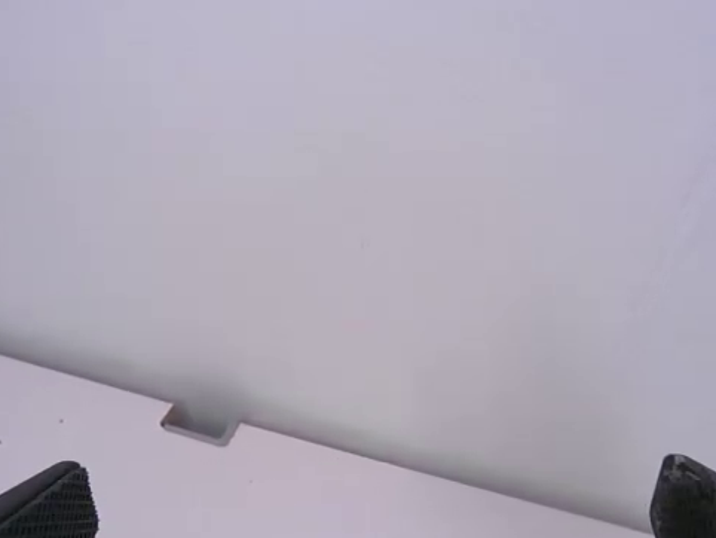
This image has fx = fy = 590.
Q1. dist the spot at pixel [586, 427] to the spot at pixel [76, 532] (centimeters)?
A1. That's roughly 45.5 cm.

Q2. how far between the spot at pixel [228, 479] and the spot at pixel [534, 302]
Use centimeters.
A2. Around 28.5 cm.

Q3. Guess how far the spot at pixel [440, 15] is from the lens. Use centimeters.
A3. 35.6 cm, roughly.

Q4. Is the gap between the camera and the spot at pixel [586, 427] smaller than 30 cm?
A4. No

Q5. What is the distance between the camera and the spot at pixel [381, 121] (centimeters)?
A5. About 39.5 cm.

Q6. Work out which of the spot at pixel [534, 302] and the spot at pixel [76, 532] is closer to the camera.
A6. The spot at pixel [76, 532], I think.

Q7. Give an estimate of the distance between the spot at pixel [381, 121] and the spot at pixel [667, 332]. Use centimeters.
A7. About 25.6 cm, straight-line.

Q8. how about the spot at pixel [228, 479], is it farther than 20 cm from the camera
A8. Yes

